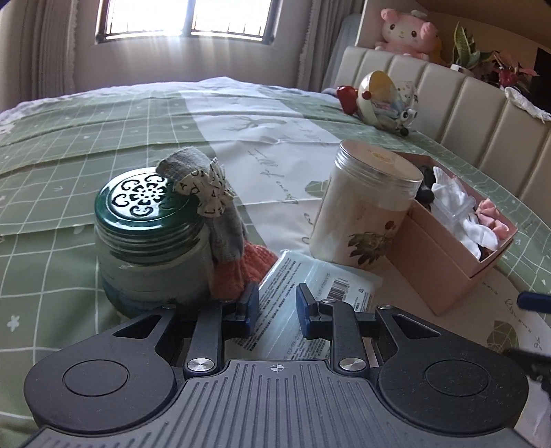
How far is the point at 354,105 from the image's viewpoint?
81.0 cm

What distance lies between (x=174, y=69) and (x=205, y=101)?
54.70 inches

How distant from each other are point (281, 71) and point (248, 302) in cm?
225.4

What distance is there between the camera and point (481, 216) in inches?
10.00

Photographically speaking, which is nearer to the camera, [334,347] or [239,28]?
[334,347]

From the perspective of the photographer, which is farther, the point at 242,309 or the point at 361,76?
the point at 361,76

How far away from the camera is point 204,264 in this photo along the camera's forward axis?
14.5cm

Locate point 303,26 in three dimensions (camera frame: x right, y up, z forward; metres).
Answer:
(0.225, 1.683, 1.675)

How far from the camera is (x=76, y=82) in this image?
123.1 centimetres

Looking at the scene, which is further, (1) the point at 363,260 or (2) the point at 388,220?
(1) the point at 363,260

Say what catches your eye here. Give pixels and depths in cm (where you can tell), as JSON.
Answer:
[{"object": "plastic packet", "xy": [287, 301], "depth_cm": 16.8}, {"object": "green-lidded glass jar", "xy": [152, 238]}, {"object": "green grid sheet", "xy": [86, 138], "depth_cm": 36.1}, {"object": "padded headboard", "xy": [465, 100], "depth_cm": 66.5}, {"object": "cream bow", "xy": [210, 194], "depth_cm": 12.8}]

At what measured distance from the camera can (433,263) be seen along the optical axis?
19.9 centimetres

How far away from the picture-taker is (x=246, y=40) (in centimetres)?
166.1

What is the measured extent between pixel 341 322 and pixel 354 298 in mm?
101

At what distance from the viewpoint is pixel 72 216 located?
7.96 inches

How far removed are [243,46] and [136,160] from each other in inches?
75.55

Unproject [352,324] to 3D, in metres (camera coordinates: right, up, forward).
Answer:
(0.027, -0.034, 0.083)

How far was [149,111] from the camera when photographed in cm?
50.8
